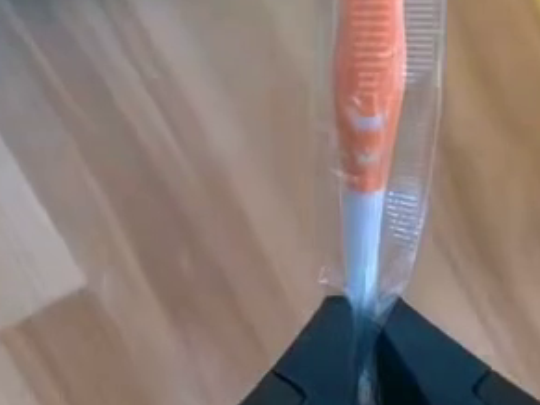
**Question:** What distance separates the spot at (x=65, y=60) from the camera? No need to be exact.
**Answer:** The spot at (x=65, y=60) is at a depth of 17 centimetres.

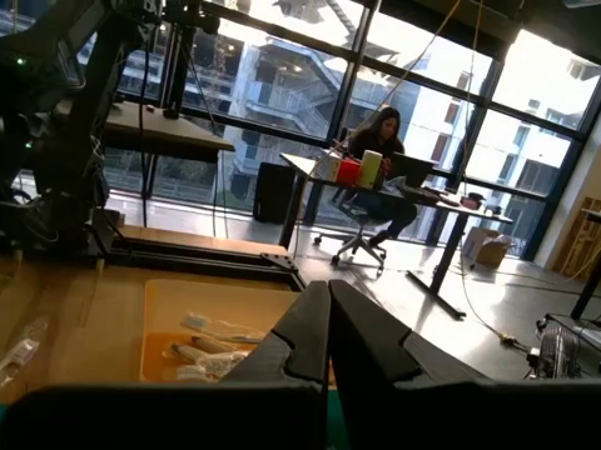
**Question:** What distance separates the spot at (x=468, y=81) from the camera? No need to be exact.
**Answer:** The spot at (x=468, y=81) is at a depth of 381 centimetres.

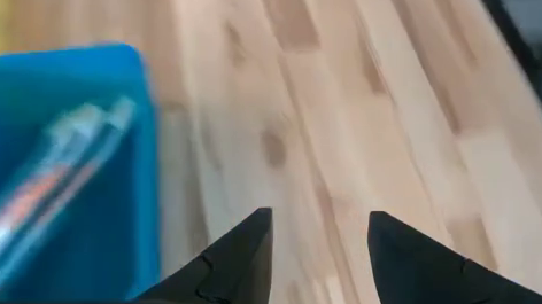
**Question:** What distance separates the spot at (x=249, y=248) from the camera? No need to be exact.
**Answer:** The spot at (x=249, y=248) is at a depth of 8 centimetres.

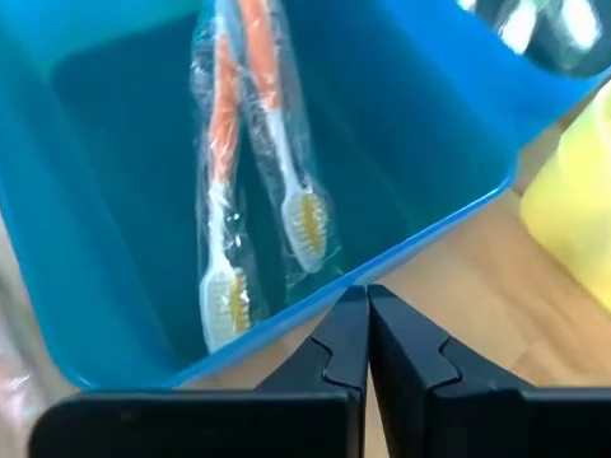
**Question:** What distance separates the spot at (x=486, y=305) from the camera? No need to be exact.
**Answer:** The spot at (x=486, y=305) is at a depth of 16 centimetres.

